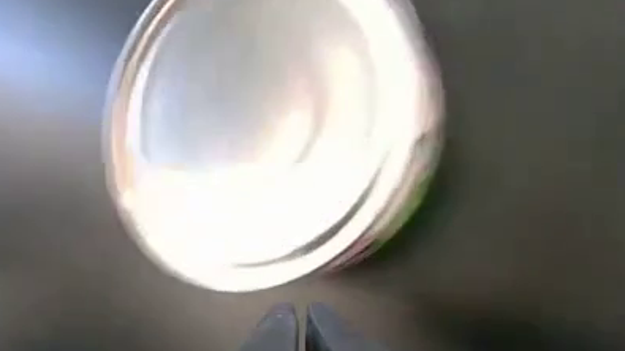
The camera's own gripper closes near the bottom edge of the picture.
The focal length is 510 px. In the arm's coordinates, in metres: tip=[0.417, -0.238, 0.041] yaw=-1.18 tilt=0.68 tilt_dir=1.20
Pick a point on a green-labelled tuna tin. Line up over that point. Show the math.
Green-labelled tuna tin: pixel (274, 109)
Going straight down, the gripper lands at: (377, 323)
Gap right in the picture ≈ -0.012 m
Gap up in the picture ≈ 0.052 m
Picture right, in the arm's axes = (cos(yaw), sin(yaw)) = (cos(-1.18), sin(-1.18)) = (0.381, -0.925)
Picture up, in the arm's axes = (-sin(yaw), cos(yaw)) = (0.925, 0.381)
Move = gap right * picture right + gap up * picture up = -0.012 * (0.381, -0.925) + 0.052 * (0.925, 0.381) = (0.044, 0.031) m
New position = tip + move = (0.417, -0.238) + (0.044, 0.031) = (0.461, -0.207) m
Distance to move = sqrt(0.044^2 + 0.031^2) = 0.054 m
Lined up before the move (within 0.02 m)? 0.054 >= 0.02, so no
